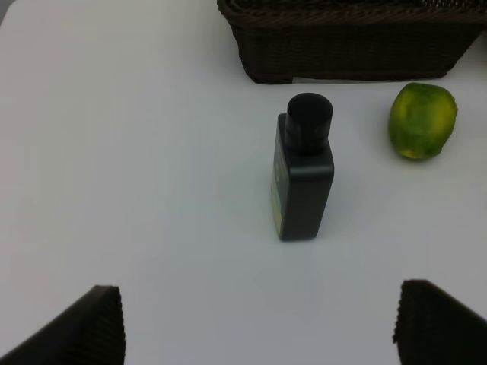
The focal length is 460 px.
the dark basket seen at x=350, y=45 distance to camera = 48 cm
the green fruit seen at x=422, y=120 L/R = Right
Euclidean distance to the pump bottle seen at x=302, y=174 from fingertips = 22 cm
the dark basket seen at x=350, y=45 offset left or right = 11 cm right
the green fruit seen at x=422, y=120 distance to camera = 43 cm
